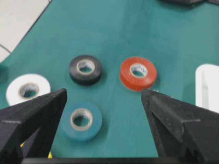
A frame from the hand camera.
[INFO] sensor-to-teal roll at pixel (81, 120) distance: 387 mm
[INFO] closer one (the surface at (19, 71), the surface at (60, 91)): The surface at (60, 91)
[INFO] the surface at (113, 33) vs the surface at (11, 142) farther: The surface at (113, 33)
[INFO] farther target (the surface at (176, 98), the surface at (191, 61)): The surface at (191, 61)
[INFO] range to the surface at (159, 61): 492 mm
